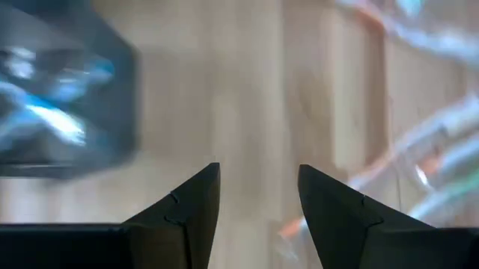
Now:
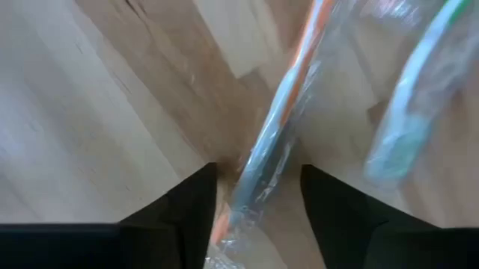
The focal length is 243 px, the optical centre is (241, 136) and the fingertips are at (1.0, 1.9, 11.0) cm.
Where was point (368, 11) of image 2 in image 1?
[410, 175]
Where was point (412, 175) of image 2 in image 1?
out of view
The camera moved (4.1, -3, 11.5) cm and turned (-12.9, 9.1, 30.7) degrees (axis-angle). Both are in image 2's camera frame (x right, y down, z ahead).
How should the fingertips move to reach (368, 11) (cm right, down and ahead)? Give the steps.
Same point in image 1: (410, 175)
Lens distortion: small
With the camera's turn undone = (410, 175) rotated by (12.9, -9.1, -30.7) degrees = (346, 45)
Shift in y = 45 - 11 = 34 px
Pixels from centre = 45 - 136 = -91 px
Depth = (focal length × move down - pixels from centre × move ahead) / shift = (243 × (-3) - (-91) × 11.5) / 34 = (-729 - (-1046.5)) / 34 = 317.5 / 34 = 9.3 cm
Right of the camera = (x - centre x) × depth / focal length = (368 - 241) × 9.3 / 243 = 4.9 cm
Down from the camera = (y - centre y) × depth / focal length = (11 - 136) × 9.3 / 243 = -4.8 cm
Offset = (right, down, depth) - fingertips = (4.9, -4.8, 9.3) - (1.0, 1.9, 11.0) = (3.9, -6.7, -1.7) cm
Between the fingers? no
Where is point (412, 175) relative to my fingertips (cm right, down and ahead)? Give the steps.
Same point in image 1: out of view, so can't triangulate
Depth ≈ 11.8 cm
Right of the camera = (x - centre x) × depth / focal length = (412 - 241) × 11.8 / 243 = 8.3 cm
Down from the camera = (y - centre y) × depth / focal length = (175 - 136) × 11.8 / 243 = 1.9 cm
Offset = (right, down, depth) - fingertips = (8.3, 1.9, 11.8) - (1.0, 1.9, 11.0) = (7.3, 0.0, 0.8) cm
Between the fingers? no
